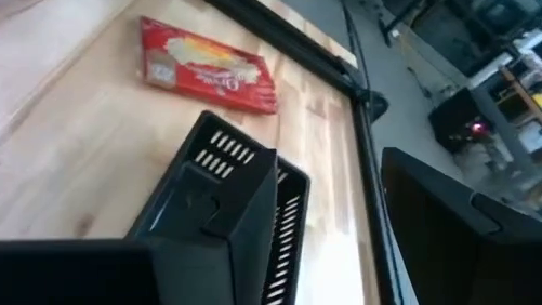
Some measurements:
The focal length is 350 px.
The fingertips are 19.1cm off the table.
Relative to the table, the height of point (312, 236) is 0.0cm.
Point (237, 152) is 3.4cm above the table.
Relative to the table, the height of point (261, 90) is 1.8cm.
